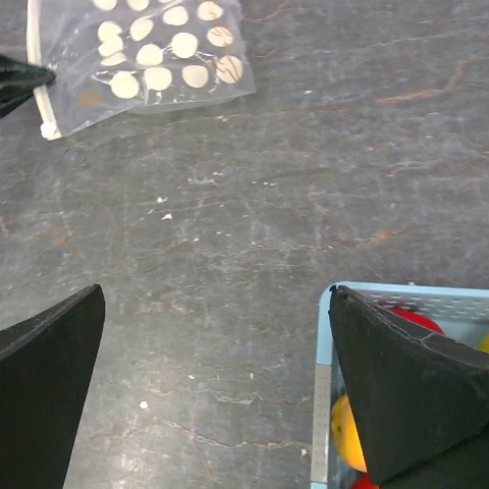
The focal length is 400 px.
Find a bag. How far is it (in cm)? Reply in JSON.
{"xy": [144, 56], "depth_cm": 44.3}
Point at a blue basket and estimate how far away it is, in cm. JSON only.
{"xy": [468, 313], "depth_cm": 33.2}
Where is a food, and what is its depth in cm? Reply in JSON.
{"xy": [345, 438], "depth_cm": 29.8}
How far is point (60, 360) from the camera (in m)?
0.109
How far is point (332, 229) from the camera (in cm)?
41.6
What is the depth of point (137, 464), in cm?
37.5
